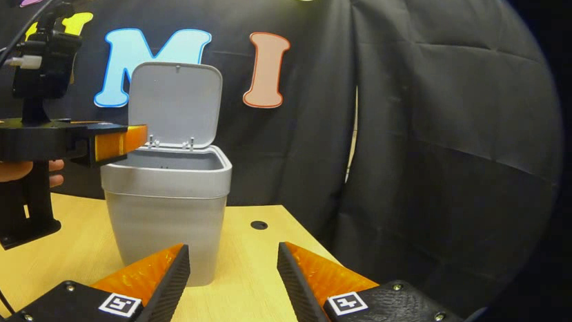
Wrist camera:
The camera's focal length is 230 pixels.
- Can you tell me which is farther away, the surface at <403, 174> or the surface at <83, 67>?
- the surface at <403, 174>
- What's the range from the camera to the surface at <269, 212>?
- 751 millimeters
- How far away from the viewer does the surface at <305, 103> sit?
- 807 millimeters
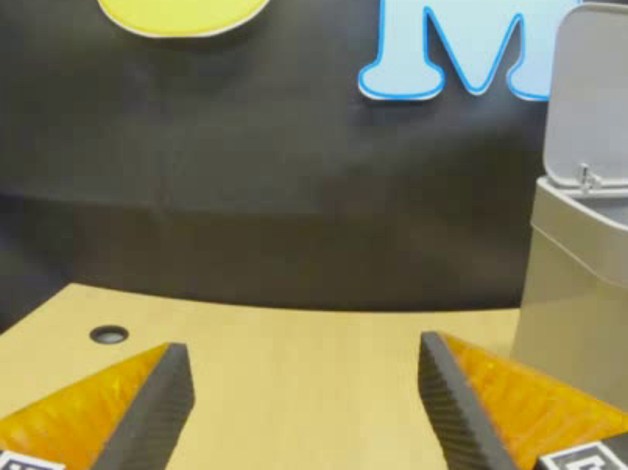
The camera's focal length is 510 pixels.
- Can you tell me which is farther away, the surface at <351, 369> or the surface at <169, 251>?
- the surface at <169, 251>
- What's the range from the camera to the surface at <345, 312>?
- 748 millimeters
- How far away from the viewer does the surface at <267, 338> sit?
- 691 millimeters
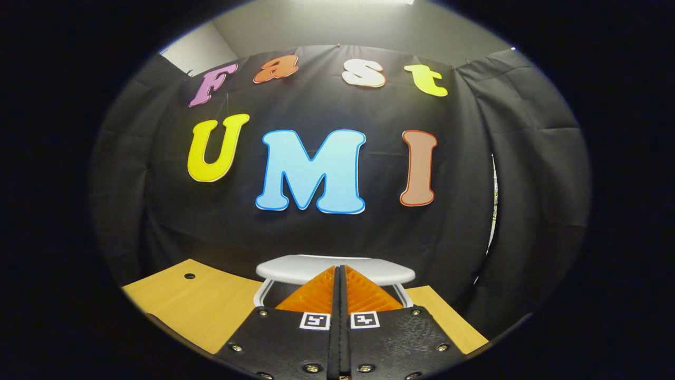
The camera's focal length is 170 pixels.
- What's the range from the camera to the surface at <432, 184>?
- 549 millimeters
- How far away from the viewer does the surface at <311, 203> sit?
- 507 millimeters
